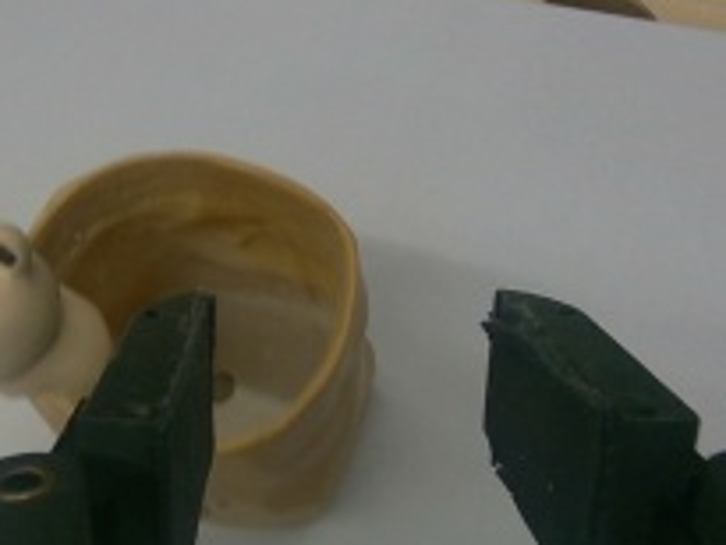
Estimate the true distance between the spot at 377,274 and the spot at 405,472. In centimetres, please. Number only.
6.1
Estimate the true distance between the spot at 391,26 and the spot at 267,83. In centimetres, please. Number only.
5.0
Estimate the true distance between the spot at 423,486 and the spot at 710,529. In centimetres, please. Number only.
14.0
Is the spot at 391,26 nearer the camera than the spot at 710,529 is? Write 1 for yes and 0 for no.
0
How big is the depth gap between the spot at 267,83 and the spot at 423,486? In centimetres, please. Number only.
7.3
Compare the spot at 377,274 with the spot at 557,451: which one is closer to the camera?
spot at 557,451
